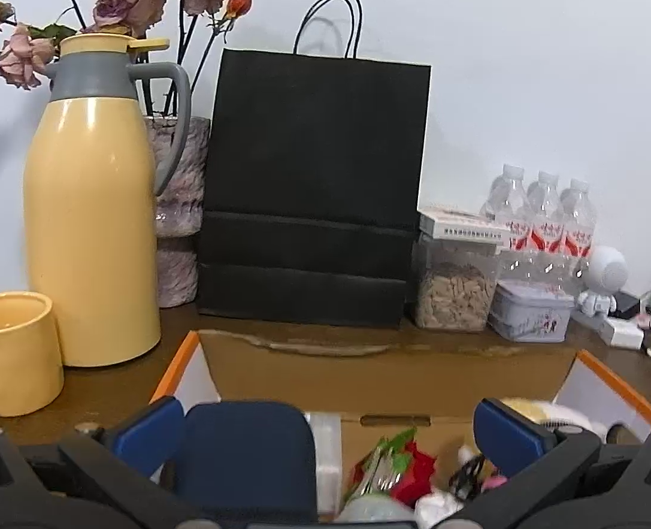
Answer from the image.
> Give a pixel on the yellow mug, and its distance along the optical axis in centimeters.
(3, 354), 27 cm
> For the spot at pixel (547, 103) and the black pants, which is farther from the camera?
Not in the image.
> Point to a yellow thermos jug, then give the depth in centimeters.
(92, 222), 35 cm
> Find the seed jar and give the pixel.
(456, 289)
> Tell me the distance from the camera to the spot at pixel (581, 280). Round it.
Roughly 64 cm.
